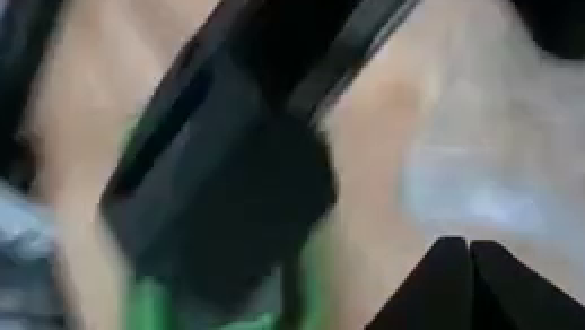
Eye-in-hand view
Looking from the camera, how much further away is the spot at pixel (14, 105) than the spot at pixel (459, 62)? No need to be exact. By about 319 mm.
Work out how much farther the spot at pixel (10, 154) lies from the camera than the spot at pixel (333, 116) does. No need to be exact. About 283 mm further away.
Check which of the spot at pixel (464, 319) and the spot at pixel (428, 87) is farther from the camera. It's the spot at pixel (428, 87).
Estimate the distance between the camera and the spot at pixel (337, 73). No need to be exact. I'd say 106 mm.
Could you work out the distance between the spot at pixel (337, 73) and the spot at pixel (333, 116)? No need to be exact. ~140 mm
